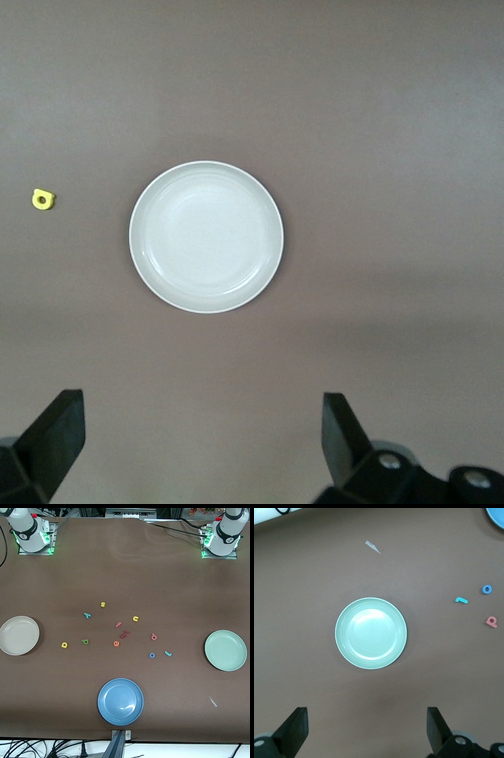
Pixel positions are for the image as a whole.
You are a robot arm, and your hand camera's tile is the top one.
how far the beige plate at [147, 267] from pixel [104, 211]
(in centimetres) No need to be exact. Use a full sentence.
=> A straight line from the beige plate at [147, 267] to pixel [104, 211] would be 9 cm long.
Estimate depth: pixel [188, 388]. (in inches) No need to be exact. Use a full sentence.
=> In camera coordinates, pixel [188, 388] has a depth of 23 in.
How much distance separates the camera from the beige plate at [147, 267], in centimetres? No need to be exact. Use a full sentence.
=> Seen from the camera, the beige plate at [147, 267] lies at a depth of 54 cm.
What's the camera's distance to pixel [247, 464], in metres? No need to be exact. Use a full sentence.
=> The distance between the lens and pixel [247, 464] is 0.61 m.
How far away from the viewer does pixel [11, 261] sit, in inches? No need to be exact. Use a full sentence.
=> The z-distance from the camera to pixel [11, 261] is 21 in.
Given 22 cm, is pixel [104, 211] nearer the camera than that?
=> no
